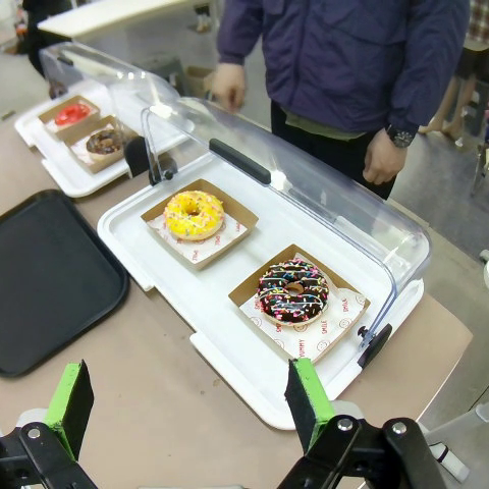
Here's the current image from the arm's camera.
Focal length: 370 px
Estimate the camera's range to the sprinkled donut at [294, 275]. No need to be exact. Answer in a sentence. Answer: It's 18 in away.
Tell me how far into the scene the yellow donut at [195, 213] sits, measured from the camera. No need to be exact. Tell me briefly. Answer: Approximately 23 in.
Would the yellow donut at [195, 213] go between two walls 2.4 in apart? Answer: no
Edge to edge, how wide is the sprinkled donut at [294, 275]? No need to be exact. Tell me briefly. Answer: About 4 in.
